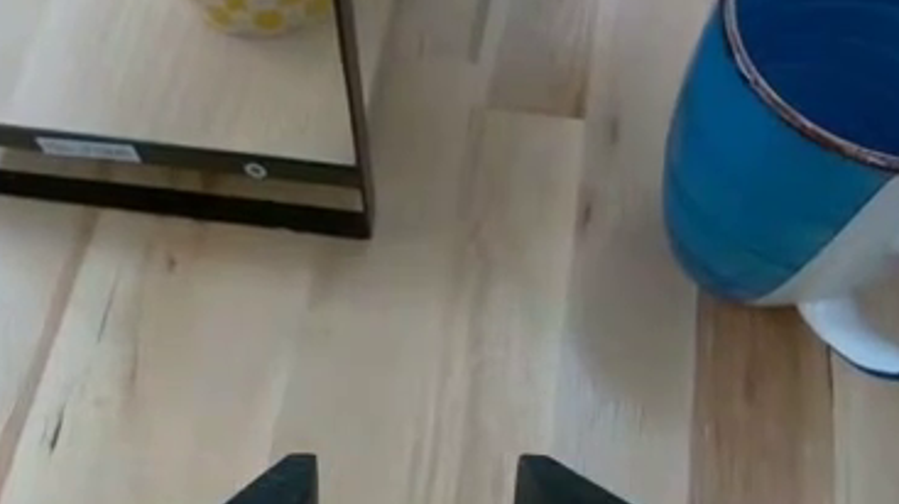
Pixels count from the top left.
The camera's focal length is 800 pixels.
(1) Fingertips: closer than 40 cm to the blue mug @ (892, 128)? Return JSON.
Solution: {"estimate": true}
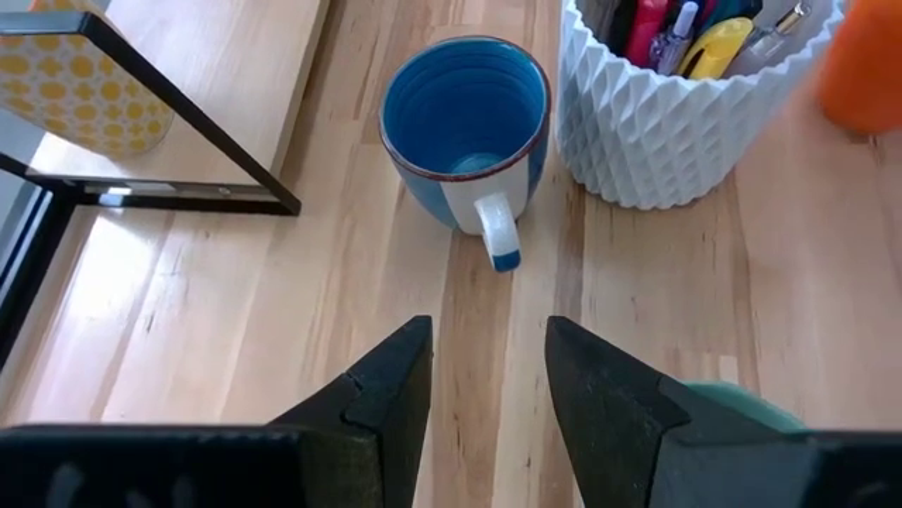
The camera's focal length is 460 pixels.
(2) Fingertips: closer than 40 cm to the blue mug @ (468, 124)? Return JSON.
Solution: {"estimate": true}
